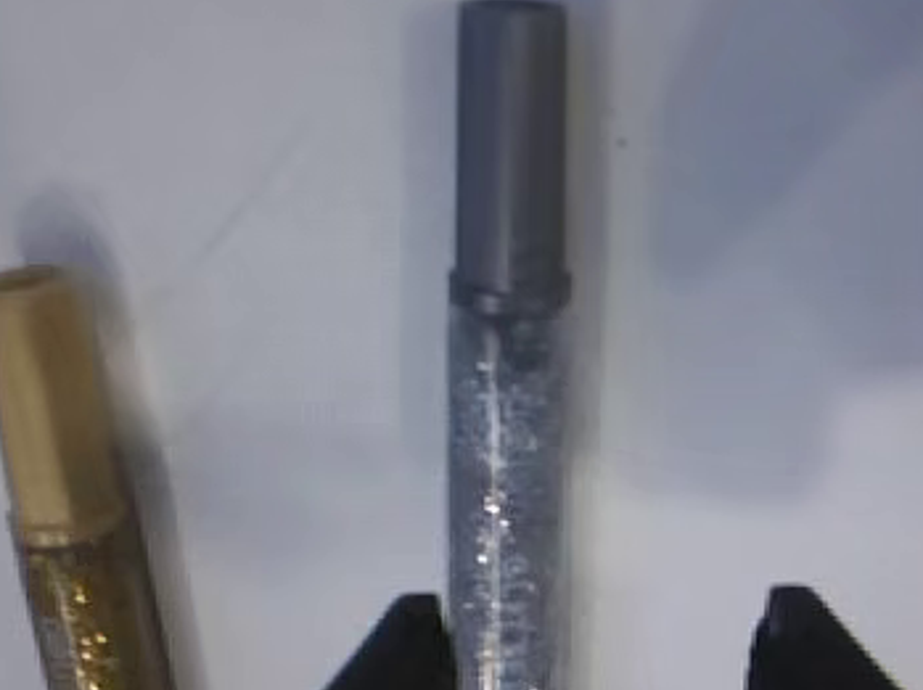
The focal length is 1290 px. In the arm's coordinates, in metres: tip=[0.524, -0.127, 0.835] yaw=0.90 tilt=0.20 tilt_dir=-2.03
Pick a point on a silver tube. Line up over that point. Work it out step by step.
Silver tube: at (501, 537)
Going straight down, the gripper lands at: (655, 410)
Gap right in the picture ≈ -0.017 m
Gap up in the picture ≈ -0.014 m
Picture right, in the arm's axes = (cos(yaw), sin(yaw)) = (cos(0.90), sin(0.90)) = (0.622, 0.783)
Picture up, in the arm's axes = (-sin(yaw), cos(yaw)) = (-0.783, 0.622)
Move = gap right × picture right + gap up × picture up = -0.017 × (0.622, 0.783) + (-0.014) × (-0.783, 0.622) = (0.000, -0.022) m
Target = tip + move = (0.524, -0.127) + (0.000, -0.022) = (0.524, -0.149) m
Distance to move = √(0.000² + (-0.022)²) = 0.022 m
Lined up already (within 0.02 m)? 0.022 ≥ 0.02, so no
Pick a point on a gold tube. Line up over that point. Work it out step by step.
Gold tube: at (80, 593)
Going straight down, the gripper lands at: (655, 410)
Gap right in the picture ≈ -0.070 m
Gap up in the picture ≈ -0.025 m
Picture right, in the arm's axes = (cos(yaw), sin(yaw)) = (cos(0.90), sin(0.90)) = (0.622, 0.783)
Picture up, in the arm's axes = (-sin(yaw), cos(yaw)) = (-0.783, 0.622)
Move = gap right × picture right + gap up × picture up = -0.070 × (0.622, 0.783) + (-0.025) × (-0.783, 0.622) = (-0.024, -0.070) m
Target = tip + move = (0.524, -0.127) + (-0.024, -0.070) = (0.500, -0.197) m
Distance to move = √((-0.024)² + (-0.070)²) = 0.074 m
Lined up already (within 0.02 m)? 0.074 ≥ 0.02, so no
